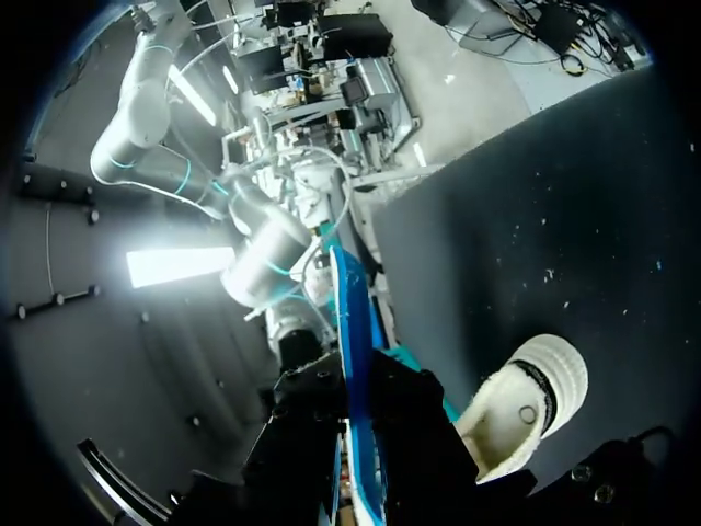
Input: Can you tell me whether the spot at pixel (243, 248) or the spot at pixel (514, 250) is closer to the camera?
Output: the spot at pixel (514, 250)
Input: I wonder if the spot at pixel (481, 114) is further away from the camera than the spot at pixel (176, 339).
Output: no
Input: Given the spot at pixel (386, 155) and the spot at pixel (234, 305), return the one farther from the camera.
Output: the spot at pixel (234, 305)
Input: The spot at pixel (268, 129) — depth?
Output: 1.41 metres
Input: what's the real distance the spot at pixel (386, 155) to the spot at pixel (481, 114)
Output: 1.38 metres
